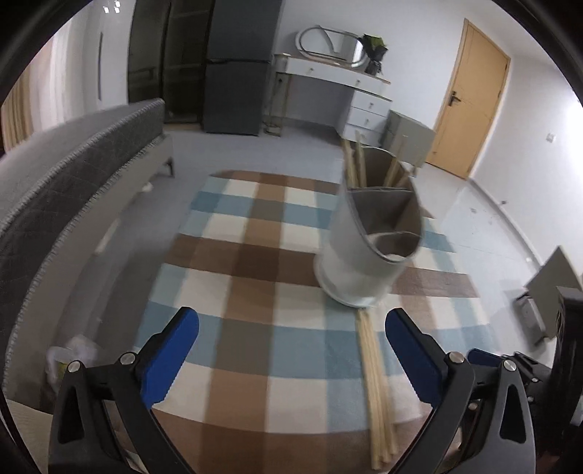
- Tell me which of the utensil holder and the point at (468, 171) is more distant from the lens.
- The point at (468, 171)
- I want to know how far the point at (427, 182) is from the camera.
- 173.0 cm
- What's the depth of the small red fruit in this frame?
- Not visible
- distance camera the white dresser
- 152.7 cm
